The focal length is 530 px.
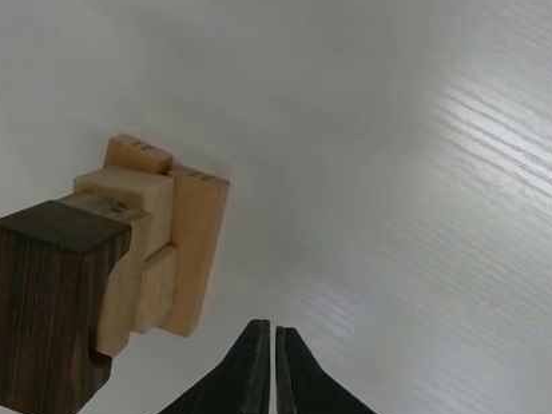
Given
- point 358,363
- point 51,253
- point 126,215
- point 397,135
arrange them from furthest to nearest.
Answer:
point 358,363, point 397,135, point 126,215, point 51,253

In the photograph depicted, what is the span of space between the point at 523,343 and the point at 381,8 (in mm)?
148

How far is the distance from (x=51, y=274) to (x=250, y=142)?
106mm

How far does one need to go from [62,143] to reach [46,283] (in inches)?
4.61

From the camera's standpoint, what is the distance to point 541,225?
206mm

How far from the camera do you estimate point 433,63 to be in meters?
0.203

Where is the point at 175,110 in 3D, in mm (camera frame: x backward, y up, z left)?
(-229, 41, 43)

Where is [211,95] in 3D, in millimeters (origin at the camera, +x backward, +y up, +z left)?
(-224, 46, 27)

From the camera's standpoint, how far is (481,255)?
0.214 m

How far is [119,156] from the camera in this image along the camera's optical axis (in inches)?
8.87

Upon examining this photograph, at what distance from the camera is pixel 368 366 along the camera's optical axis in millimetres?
237

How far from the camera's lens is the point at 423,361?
230 millimetres

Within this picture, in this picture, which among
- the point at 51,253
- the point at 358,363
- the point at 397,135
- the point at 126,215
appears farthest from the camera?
the point at 358,363

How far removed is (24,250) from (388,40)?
0.147 meters

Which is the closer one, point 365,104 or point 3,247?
point 3,247

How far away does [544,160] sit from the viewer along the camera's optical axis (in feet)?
0.660

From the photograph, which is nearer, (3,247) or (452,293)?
(3,247)

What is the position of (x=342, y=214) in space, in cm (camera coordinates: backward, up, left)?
(-22.3, -0.3, -2.8)

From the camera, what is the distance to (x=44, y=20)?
233 millimetres

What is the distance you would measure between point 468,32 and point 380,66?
3.3 centimetres

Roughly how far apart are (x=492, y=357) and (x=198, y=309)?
0.437 ft

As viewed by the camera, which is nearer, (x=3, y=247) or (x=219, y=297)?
(x=3, y=247)

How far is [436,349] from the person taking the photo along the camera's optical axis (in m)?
0.228
